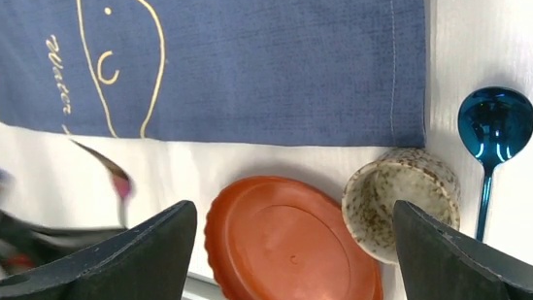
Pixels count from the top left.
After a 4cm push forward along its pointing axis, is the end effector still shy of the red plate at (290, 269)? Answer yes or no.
Yes
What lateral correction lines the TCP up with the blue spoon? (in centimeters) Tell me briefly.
For the blue spoon: 10.7cm to the right.
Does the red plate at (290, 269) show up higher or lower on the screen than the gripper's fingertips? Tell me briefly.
The red plate at (290, 269) is lower in the picture.
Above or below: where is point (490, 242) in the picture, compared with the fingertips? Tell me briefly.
In the picture, point (490, 242) is below the fingertips.
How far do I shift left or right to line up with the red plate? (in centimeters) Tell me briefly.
For the red plate: 0.7cm to the left.
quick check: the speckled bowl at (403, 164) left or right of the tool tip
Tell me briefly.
The speckled bowl? right.
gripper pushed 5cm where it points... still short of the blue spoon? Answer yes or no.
Yes
